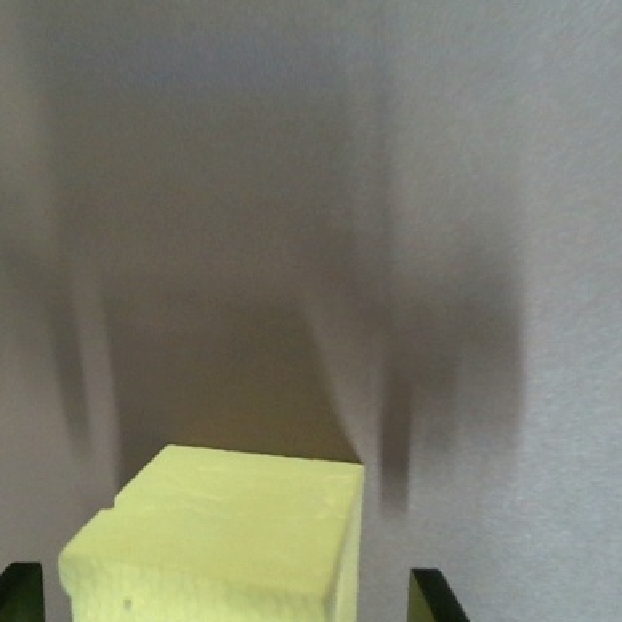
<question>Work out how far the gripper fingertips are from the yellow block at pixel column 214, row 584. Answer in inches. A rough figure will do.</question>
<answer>2 in</answer>
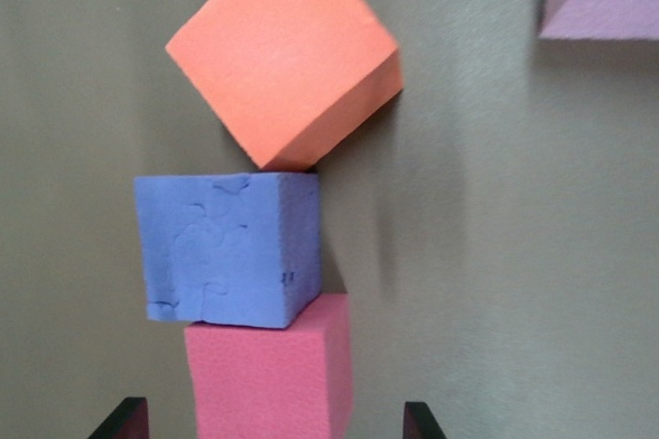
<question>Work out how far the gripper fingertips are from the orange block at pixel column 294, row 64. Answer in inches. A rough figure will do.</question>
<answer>5 in</answer>
